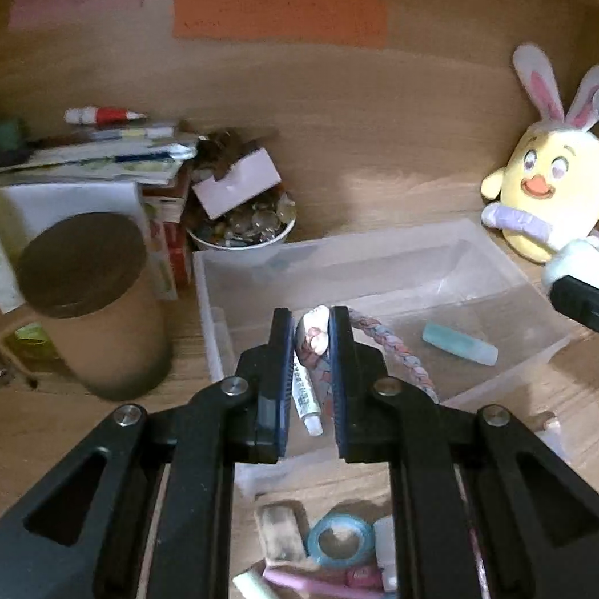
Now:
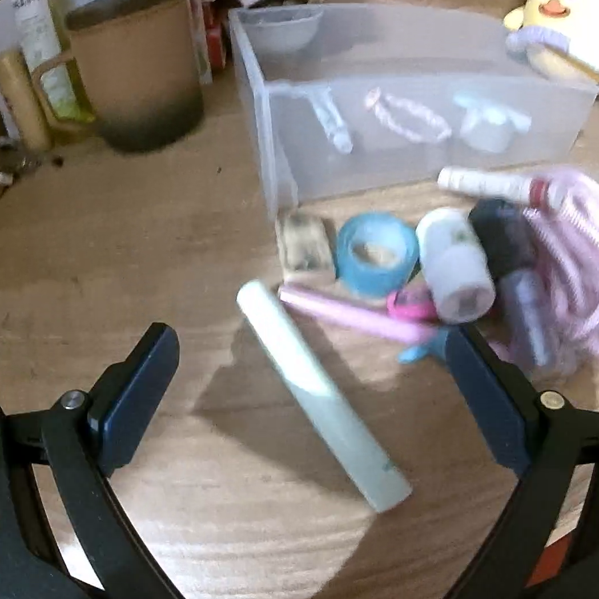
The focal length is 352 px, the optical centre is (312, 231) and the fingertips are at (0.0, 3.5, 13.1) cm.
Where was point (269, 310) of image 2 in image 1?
[259, 593]
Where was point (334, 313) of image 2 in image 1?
[307, 587]
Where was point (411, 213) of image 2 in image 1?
[374, 490]
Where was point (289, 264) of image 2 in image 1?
[270, 554]
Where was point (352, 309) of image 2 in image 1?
[319, 582]
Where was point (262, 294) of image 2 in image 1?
[251, 581]
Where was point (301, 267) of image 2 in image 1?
[280, 558]
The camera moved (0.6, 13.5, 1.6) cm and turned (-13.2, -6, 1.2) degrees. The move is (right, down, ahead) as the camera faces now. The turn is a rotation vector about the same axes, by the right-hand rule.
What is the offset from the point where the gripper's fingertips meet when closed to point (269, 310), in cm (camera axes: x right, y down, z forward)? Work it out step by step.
Match in image 1: (259, 593)
Lens distortion: too large to triangulate
Estimated depth ≈ 13.9 cm
Right of the camera = (x − centre x) × depth ÷ focal length = (269 − 312) × 13.9 ÷ 352 = -1.7 cm
Down from the camera = (y − centre y) × depth ÷ focal length = (310 − 231) × 13.9 ÷ 352 = 3.1 cm
Offset = (right, down, depth) − fingertips = (-1.7, 3.1, 13.9) − (0.0, 3.5, 13.1) = (-1.7, -0.4, 0.8) cm
Would closing now pinch that exact spot? maybe
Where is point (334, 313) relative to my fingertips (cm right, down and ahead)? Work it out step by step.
Match in image 1: (307, 587)
Lens distortion: too large to triangulate
Estimated depth ≈ 14.7 cm
Right of the camera = (x − centre x) × depth ÷ focal length = (334 − 312) × 14.7 ÷ 352 = 0.9 cm
Down from the camera = (y − centre y) × depth ÷ focal length = (313 − 231) × 14.7 ÷ 352 = 3.4 cm
Offset = (right, down, depth) − fingertips = (0.9, 3.4, 14.7) − (0.0, 3.5, 13.1) = (0.9, -0.1, 1.6) cm
Would closing now pinch that exact spot? no
